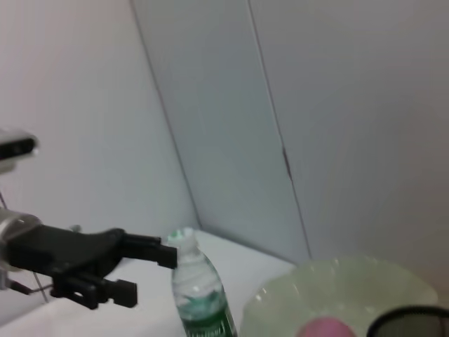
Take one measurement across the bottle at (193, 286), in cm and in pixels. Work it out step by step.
Real span ~ 5.7 cm
Edges: (173, 293), (220, 279)
Span in pixels = sqrt((220 - 173)**2 + (293 - 279)**2) = 49 px
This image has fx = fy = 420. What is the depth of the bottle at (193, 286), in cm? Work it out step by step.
Distance = focal length * real span / span in pixels = 420 * 5.7 / 49 = 48.9 cm
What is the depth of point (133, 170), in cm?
90.4
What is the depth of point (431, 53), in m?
0.383
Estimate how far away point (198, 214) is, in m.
0.973
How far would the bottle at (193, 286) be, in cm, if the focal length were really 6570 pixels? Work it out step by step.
Distance = focal length * real span / span in pixels = 6570 * 5.7 / 49 = 764.3 cm
